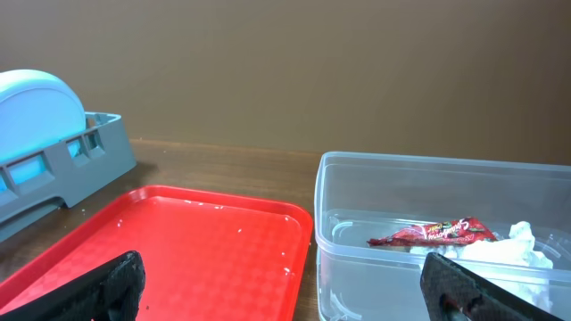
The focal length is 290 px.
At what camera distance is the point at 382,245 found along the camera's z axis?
35.0 cm

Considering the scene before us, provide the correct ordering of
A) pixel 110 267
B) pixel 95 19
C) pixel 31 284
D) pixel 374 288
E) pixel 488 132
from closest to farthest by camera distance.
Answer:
1. pixel 110 267
2. pixel 374 288
3. pixel 31 284
4. pixel 488 132
5. pixel 95 19

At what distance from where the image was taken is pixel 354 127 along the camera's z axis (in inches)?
23.70

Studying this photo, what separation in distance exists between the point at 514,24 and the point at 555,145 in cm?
24.9

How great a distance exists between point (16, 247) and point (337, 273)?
407 millimetres

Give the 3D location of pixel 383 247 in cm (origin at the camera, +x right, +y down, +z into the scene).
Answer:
(12.2, 10.6, 34.9)

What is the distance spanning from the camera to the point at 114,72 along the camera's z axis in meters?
0.650

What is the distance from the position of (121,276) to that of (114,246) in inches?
13.41

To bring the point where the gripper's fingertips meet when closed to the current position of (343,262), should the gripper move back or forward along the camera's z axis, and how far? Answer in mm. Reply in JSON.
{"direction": "forward", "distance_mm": 132}

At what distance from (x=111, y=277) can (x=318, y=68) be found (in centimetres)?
54.1

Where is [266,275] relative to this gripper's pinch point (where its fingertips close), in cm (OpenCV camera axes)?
(-1.8, 9.6, 23.2)

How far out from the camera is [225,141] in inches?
26.51

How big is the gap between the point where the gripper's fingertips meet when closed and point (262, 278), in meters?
0.250

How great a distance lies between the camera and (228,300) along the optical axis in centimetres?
29.7

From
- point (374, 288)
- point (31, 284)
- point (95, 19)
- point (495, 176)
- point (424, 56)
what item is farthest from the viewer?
point (95, 19)

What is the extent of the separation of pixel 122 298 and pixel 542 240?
0.488m

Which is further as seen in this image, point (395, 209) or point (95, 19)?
point (95, 19)

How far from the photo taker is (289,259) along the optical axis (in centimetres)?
35.0

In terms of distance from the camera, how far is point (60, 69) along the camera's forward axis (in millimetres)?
673

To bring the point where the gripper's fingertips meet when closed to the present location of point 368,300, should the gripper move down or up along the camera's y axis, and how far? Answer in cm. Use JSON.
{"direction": "down", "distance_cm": 8.6}

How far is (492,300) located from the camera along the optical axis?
0.064 m

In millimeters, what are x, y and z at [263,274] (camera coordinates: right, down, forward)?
(-22, 130, 329)

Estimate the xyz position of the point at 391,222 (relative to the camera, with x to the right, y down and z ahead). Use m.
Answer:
(0.154, 0.089, 0.410)

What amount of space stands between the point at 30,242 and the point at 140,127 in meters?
0.376

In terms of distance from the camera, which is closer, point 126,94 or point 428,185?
point 428,185

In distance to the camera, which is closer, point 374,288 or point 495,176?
point 374,288

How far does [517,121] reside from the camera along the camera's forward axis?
535 mm
